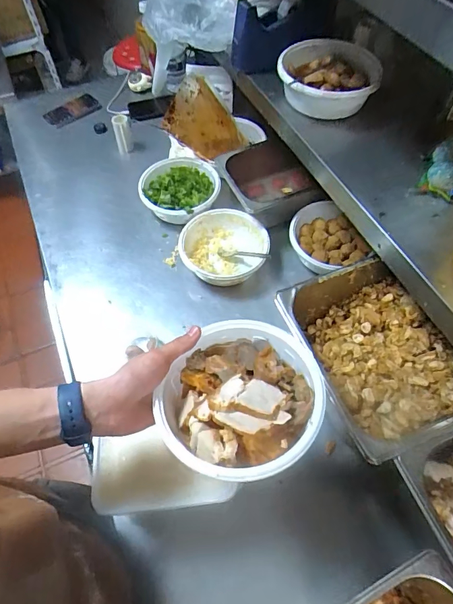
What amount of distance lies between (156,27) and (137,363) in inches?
27.87

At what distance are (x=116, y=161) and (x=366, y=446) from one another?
0.915m

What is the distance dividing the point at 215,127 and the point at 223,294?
15.58 inches

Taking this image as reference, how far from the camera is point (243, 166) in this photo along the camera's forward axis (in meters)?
0.882

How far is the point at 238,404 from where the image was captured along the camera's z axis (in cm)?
39.0

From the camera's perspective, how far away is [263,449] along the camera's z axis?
38.9 centimetres

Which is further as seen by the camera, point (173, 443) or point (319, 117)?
point (319, 117)

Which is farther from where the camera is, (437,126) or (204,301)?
(204,301)

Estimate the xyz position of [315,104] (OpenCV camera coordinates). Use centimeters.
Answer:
(14.5, -32.2, 65.4)

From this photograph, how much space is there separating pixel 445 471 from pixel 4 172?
7.388ft

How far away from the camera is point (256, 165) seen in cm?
88.0

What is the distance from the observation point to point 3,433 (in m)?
0.356

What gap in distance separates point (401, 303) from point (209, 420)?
1.320ft

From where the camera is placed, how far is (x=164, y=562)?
21.34 inches

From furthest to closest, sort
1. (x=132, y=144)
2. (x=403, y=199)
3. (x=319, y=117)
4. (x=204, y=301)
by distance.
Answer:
(x=132, y=144), (x=204, y=301), (x=319, y=117), (x=403, y=199)

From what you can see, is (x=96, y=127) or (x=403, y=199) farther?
(x=96, y=127)

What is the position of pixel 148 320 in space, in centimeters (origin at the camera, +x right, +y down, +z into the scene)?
(-15.3, 3.6, 79.0)

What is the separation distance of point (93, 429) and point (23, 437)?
0.197ft

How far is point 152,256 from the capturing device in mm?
830

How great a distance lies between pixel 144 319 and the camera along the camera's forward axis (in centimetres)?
78.6

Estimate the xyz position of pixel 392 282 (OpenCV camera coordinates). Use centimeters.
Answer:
(27.8, -3.3, 67.2)

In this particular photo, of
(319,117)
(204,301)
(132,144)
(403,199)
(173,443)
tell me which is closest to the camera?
(173,443)

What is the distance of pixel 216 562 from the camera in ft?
1.816
